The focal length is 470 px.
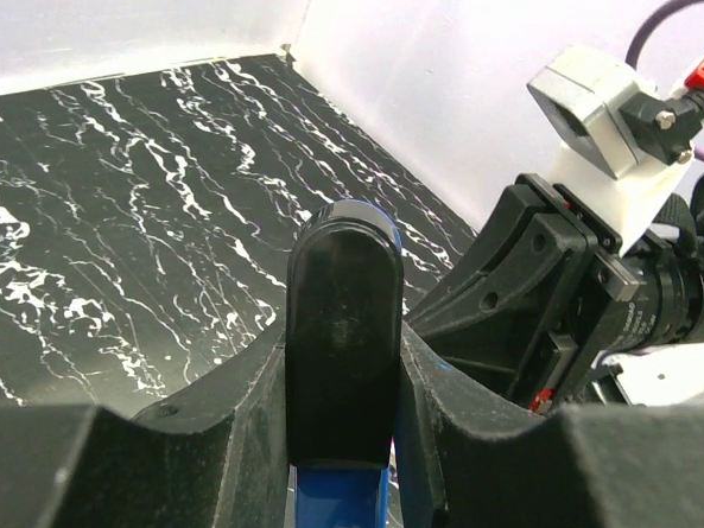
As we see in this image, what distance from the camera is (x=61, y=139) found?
57.2 cm

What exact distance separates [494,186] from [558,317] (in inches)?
24.53

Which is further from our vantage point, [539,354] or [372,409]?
[539,354]

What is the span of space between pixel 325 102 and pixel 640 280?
780 mm

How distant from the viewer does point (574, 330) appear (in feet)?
0.671

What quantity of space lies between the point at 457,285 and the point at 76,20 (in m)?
0.651

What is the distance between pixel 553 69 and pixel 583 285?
8.8 cm

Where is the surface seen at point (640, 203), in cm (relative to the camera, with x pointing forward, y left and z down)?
(17.6, -11.0, -2.3)

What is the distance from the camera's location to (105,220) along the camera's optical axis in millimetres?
528

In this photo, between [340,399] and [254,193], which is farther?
[254,193]

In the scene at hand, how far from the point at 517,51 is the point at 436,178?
0.792 ft

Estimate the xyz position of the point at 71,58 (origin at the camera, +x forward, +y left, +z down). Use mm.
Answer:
(632, 385, -282)

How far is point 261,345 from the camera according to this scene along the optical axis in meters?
0.111

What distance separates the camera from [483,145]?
0.772 metres

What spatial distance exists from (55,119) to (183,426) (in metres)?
0.670

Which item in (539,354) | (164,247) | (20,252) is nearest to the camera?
(539,354)

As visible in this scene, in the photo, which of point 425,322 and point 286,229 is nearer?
point 425,322

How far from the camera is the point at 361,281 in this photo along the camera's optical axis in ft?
0.349

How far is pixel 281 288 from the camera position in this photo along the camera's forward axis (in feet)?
1.868

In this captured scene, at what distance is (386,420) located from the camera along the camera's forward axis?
0.114 meters

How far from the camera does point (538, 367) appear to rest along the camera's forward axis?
0.212 metres

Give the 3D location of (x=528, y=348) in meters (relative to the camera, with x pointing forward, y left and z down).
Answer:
(0.211, -0.081, 0.038)

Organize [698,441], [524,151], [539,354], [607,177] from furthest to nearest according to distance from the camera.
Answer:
1. [524,151]
2. [539,354]
3. [607,177]
4. [698,441]
